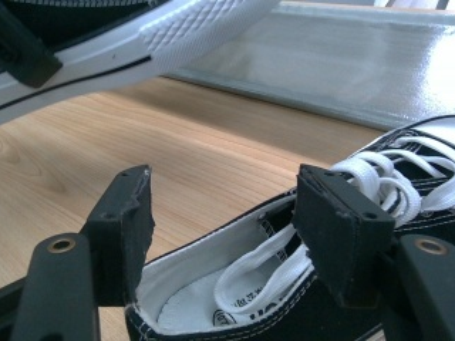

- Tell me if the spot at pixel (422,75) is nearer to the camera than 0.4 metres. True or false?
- True
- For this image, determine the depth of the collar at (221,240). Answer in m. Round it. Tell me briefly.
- 0.14 metres, roughly.
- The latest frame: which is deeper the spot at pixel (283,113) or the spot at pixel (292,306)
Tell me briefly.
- Farther: the spot at pixel (283,113)
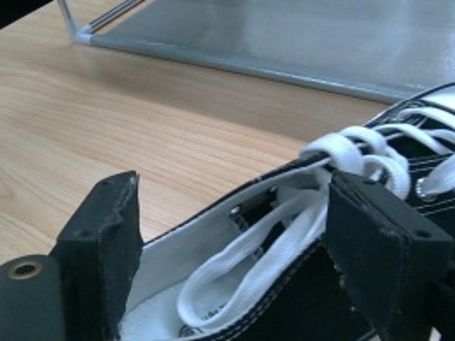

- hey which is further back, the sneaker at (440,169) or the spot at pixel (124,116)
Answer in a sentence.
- That's the spot at pixel (124,116).
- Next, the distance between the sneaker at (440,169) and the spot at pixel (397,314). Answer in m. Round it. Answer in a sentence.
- They're about 0.10 metres apart.
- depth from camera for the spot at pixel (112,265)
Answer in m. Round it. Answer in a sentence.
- It's roughly 0.07 metres from the lens.
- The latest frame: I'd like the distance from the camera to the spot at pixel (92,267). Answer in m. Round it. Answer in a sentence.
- It's roughly 0.07 metres from the lens.
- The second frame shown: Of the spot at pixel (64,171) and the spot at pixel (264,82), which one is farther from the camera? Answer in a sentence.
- It's the spot at pixel (264,82).
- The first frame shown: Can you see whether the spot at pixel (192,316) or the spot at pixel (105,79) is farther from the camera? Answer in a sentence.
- It's the spot at pixel (105,79).
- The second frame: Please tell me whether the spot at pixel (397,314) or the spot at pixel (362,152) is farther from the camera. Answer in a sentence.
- The spot at pixel (362,152) is further.
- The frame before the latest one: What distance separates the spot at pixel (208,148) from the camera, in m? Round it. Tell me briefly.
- Roughly 0.28 metres from the viewpoint.
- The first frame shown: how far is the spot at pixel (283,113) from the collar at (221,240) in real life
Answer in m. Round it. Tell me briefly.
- approx 0.20 metres
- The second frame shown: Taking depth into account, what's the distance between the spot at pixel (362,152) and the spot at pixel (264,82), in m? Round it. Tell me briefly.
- Around 0.19 metres, point to point.
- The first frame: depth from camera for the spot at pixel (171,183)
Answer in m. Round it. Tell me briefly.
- Somewhere near 0.25 metres.
